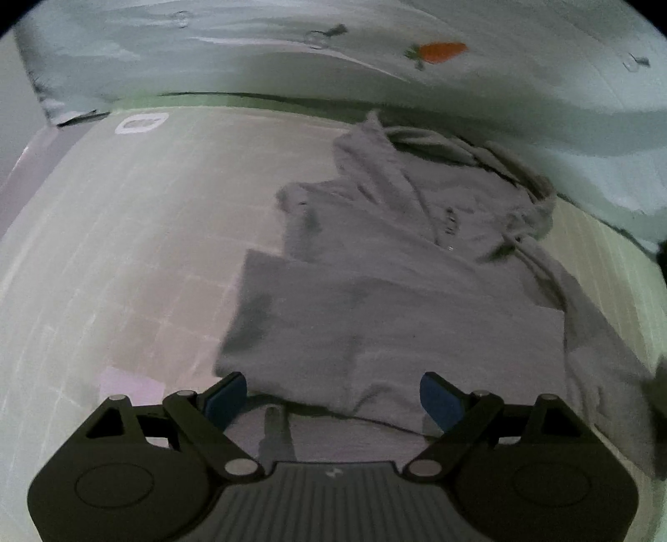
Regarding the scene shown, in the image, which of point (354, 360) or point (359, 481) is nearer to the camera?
point (359, 481)

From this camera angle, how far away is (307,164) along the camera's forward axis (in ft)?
1.043

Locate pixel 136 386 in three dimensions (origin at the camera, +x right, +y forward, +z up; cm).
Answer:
(-14.0, 18.8, -5.9)

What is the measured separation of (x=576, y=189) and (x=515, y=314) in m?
0.320

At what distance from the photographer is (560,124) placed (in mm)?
273

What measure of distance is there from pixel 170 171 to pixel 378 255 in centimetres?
25.1

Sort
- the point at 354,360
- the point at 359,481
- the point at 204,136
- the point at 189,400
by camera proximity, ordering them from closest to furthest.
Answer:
the point at 359,481, the point at 189,400, the point at 354,360, the point at 204,136

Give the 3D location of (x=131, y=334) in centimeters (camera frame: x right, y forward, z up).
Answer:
(-15.6, 20.7, -2.4)

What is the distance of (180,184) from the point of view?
0.947 ft

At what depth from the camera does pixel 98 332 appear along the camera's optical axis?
0.665ft

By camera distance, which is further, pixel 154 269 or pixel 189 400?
pixel 154 269

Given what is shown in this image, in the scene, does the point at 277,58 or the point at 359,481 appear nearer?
the point at 359,481

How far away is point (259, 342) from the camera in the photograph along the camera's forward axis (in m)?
0.194

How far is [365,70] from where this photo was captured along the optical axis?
0.291 meters

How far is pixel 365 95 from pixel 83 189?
14.83 inches

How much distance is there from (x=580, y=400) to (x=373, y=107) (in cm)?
40.5

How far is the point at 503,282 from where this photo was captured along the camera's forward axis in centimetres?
24.7

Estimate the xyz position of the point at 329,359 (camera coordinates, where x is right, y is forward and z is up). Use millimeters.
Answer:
(-1, 205, -36)

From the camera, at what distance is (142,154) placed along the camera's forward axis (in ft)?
1.022

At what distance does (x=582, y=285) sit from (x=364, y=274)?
0.285 meters

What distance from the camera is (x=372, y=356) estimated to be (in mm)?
211

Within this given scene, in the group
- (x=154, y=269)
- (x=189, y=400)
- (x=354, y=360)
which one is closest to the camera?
(x=189, y=400)

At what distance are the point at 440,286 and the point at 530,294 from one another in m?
0.092
